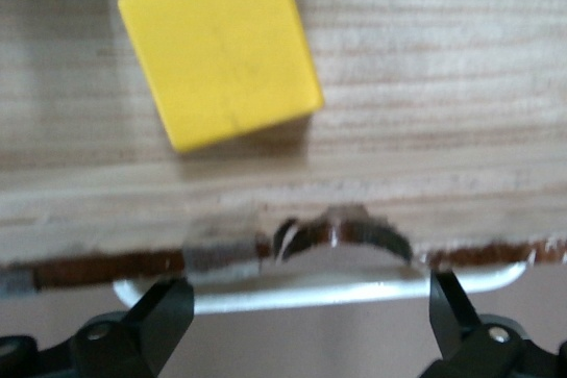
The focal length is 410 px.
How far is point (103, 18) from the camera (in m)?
0.157
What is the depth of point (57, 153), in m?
0.163
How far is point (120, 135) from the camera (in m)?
0.165
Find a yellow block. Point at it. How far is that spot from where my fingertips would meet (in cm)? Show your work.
Where the fingertips would meet: pixel (311, 289), depth ≈ 16.4 cm
Yellow block: pixel (216, 32), depth ≈ 11.5 cm
Forward = object depth − fingertip depth = 11.5 − 16.4 = -4.9 cm
Right of the fingertips ≈ -2.4 cm
Down from the fingertips ≈ -9.2 cm
Distance = √(forward² + right² + down²) = √((-4.9)² + (-2.4)² + (-9.2)²) = 10.7 cm
